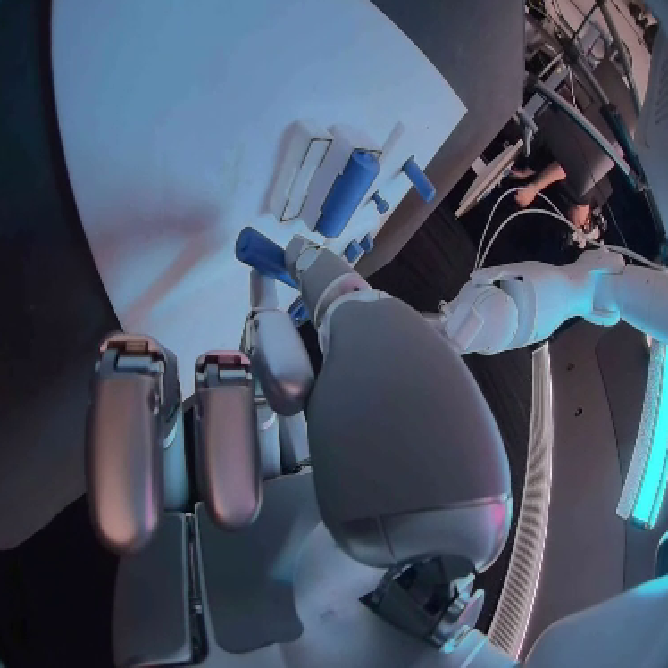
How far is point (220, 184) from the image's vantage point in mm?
107

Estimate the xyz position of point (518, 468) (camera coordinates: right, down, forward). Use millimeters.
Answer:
(1527, 877, 1534)

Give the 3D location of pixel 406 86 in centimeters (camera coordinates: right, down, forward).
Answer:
(5.8, -15.0, 14.2)

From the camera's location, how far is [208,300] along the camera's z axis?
176 millimetres

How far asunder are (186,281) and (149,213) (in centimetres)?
5.9

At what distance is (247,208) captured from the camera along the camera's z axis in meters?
0.136

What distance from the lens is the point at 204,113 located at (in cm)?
7.2

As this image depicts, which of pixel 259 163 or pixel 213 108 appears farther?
pixel 259 163

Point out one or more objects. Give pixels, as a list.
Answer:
- small blue peg (261, 249)

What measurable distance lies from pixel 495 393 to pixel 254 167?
2.055m

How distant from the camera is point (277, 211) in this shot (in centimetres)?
15.0

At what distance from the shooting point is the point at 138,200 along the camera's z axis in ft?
0.249

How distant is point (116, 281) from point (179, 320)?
72mm

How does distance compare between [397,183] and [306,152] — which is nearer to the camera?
[306,152]

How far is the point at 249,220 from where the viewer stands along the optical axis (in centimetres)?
14.6

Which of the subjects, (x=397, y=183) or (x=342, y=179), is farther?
(x=397, y=183)

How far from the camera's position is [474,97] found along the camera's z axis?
229mm
